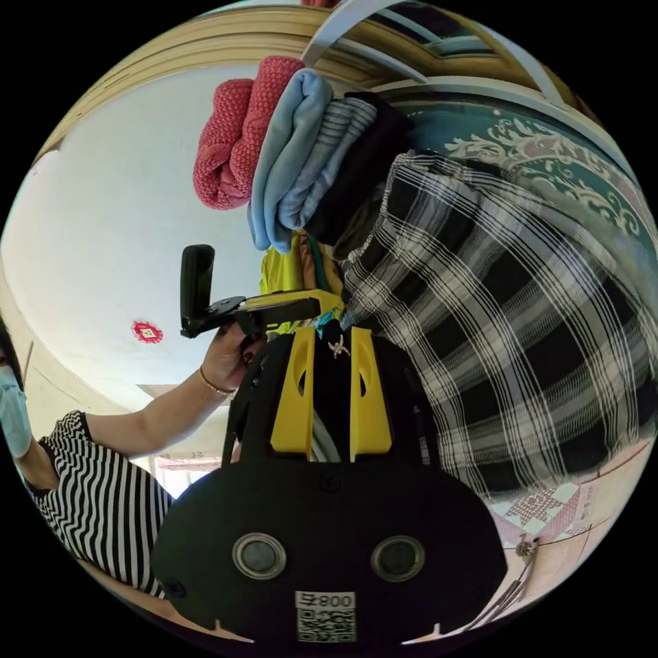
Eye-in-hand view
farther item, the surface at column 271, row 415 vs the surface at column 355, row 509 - the surface at column 271, row 415
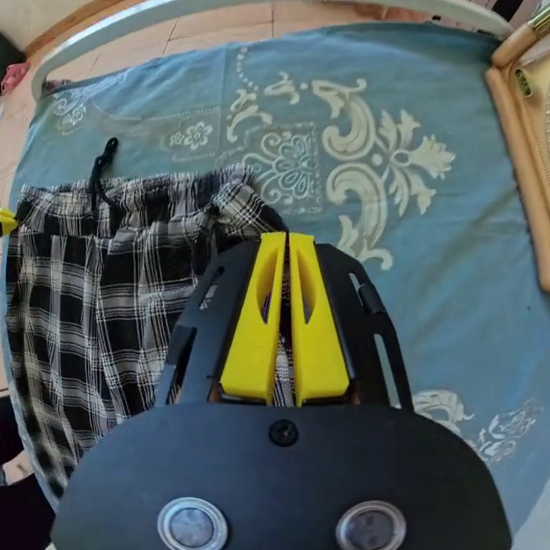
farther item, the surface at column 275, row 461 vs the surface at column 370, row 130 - the surface at column 370, row 130
